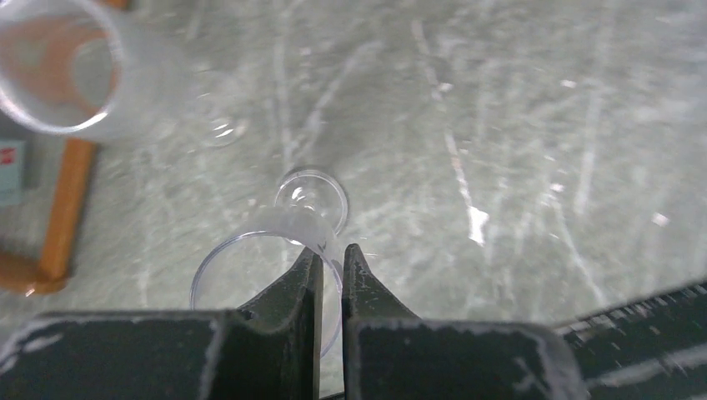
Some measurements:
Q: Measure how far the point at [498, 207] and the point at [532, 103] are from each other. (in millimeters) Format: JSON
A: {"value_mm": 99}
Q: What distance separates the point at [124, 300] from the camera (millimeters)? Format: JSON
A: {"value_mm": 345}
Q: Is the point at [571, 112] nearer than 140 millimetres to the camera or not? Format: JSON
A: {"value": false}
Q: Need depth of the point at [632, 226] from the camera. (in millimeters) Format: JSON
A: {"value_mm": 342}
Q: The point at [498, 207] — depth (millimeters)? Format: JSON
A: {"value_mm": 338}
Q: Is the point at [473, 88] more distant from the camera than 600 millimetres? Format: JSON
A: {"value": false}
